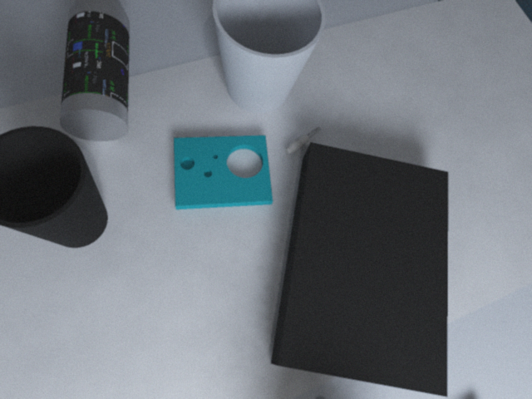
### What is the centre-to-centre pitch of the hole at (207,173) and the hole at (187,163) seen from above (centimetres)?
2.1 cm

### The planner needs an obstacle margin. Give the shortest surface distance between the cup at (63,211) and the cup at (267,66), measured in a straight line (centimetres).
13.2 cm

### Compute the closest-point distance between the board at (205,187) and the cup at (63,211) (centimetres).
5.6 cm

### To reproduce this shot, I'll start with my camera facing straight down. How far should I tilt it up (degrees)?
21°

